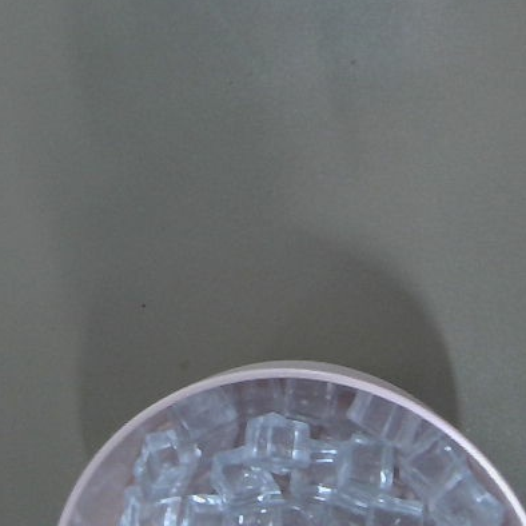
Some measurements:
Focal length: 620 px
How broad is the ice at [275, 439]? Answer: 3 centimetres, roughly.
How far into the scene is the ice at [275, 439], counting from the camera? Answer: It's roughly 28 centimetres from the lens.
